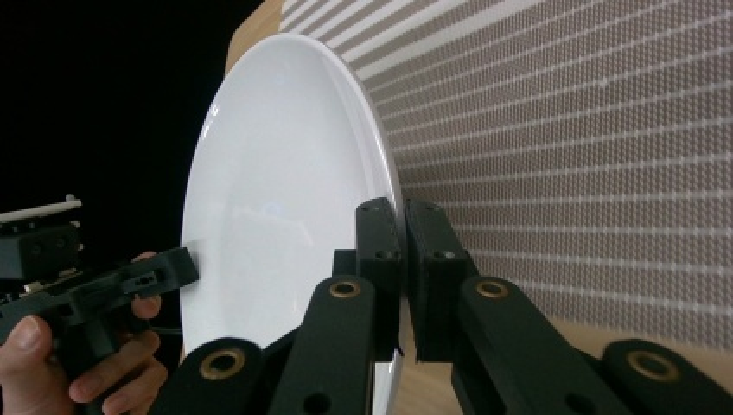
pixel 389,101 or the plate @ 277,215 farther away ... pixel 389,101
pixel 114,393 or pixel 350,234 farther away ... pixel 114,393
pixel 280,272 or pixel 716,130 farther away ... pixel 280,272
the plate @ 277,215 / pixel 280,272 distance (mm) ... 31
distance between pixel 716,130 and pixel 350,234 (mm) ... 138
